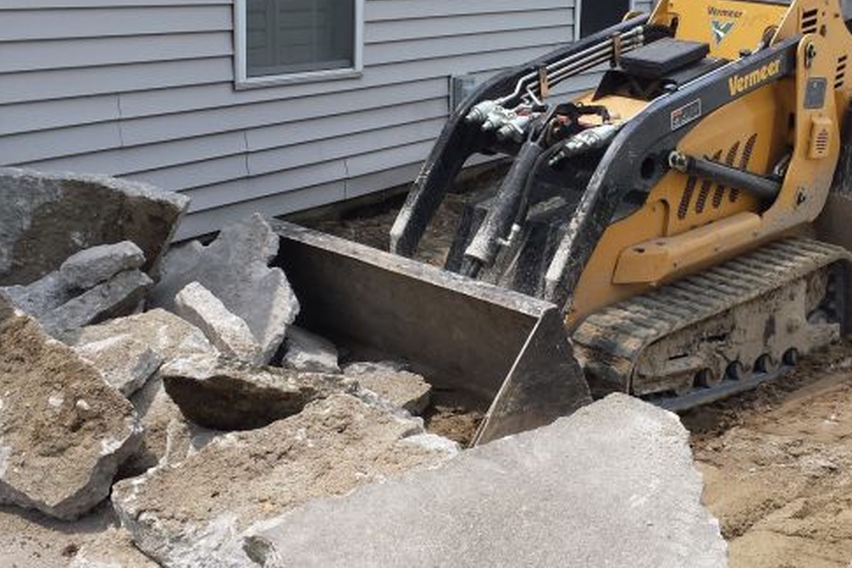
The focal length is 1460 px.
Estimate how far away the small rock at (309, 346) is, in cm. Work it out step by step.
Edge pixels: (280, 357), (339, 357)
Physical size ≈ 20.7 cm
Size in pixels = 339 - 280 = 59 px
Distance = focal length · physical size / size in pixels = 1460 · 20.7 / 59 = 512.2 cm
